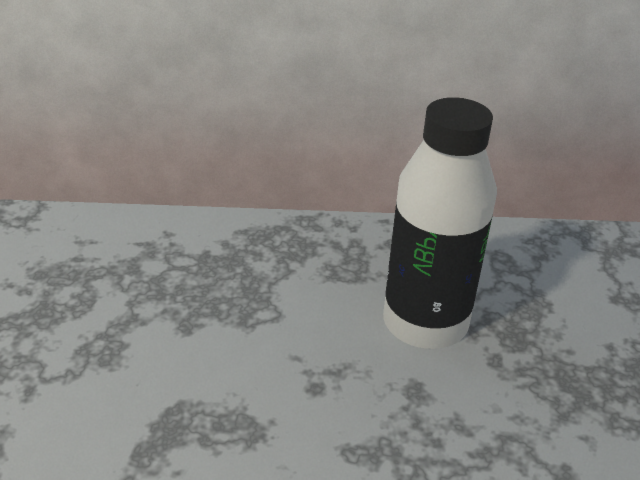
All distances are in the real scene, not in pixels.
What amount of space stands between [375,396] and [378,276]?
90mm

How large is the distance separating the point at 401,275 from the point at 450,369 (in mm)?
55

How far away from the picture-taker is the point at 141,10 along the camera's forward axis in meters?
0.526

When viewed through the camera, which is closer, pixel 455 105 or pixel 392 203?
pixel 455 105

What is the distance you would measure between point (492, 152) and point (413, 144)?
5.7cm

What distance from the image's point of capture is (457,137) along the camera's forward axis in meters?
0.364

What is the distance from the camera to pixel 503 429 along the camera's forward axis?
0.395m

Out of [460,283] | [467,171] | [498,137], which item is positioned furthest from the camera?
[498,137]

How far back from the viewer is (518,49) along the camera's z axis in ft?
1.775

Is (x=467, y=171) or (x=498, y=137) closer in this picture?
(x=467, y=171)

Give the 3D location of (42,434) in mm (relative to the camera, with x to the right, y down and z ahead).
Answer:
(-128, 90, 382)

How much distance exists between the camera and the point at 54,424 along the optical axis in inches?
15.23

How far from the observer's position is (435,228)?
386mm

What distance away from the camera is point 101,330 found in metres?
0.436

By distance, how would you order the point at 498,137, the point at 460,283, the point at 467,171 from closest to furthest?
the point at 467,171
the point at 460,283
the point at 498,137

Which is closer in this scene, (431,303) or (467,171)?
(467,171)

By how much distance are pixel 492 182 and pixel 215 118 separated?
24.8cm

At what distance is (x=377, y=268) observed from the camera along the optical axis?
19.05 inches

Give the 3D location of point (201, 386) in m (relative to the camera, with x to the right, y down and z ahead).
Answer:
(-0.058, 0.072, 0.408)

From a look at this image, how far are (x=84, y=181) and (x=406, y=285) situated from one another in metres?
0.297

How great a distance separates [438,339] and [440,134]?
0.385ft

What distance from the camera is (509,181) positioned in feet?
1.987

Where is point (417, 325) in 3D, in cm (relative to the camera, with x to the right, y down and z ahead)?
(5.0, 4.4, 42.6)
